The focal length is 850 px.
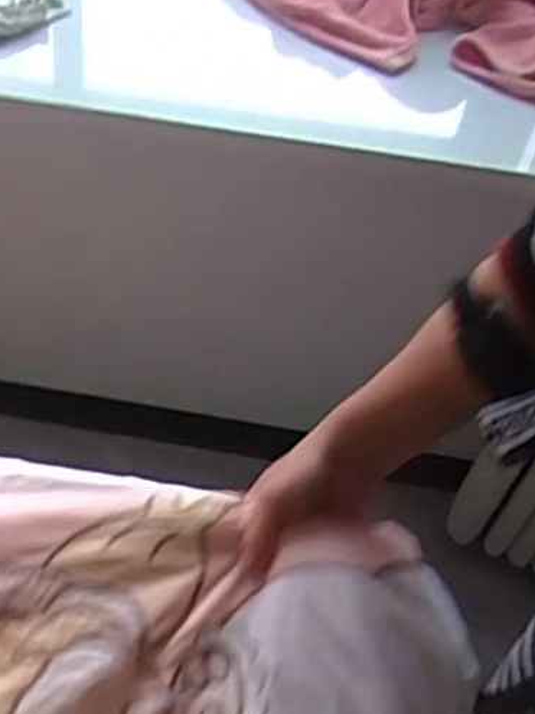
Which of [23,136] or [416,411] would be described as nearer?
[416,411]

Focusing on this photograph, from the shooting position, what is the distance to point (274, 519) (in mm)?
524

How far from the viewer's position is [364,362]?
1.440 metres

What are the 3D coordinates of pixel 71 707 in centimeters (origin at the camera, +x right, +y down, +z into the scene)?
(-11.3, 20.3, 47.1)

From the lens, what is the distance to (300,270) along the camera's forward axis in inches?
50.95

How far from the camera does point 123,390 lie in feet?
4.624

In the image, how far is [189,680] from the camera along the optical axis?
492 mm

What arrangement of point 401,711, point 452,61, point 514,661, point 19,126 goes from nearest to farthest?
point 401,711 < point 514,661 < point 19,126 < point 452,61

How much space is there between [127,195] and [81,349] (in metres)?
0.340

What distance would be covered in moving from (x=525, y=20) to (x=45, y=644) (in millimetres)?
1007

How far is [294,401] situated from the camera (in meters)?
1.422

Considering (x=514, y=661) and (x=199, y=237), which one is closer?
(x=514, y=661)

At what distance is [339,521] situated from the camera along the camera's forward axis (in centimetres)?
53.8

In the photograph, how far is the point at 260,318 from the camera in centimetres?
131.9

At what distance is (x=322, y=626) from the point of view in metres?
0.497

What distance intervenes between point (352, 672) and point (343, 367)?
3.161 feet

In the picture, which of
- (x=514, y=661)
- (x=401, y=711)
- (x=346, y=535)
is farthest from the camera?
(x=514, y=661)

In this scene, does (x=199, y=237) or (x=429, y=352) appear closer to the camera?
(x=429, y=352)

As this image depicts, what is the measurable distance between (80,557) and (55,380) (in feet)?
2.990

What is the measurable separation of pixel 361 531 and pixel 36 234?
783 mm

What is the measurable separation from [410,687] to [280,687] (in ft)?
0.256

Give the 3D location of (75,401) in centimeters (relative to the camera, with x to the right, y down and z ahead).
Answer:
(-32.4, 7.6, 142.1)

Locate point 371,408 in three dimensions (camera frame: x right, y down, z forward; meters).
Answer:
(0.062, 0.032, 0.525)
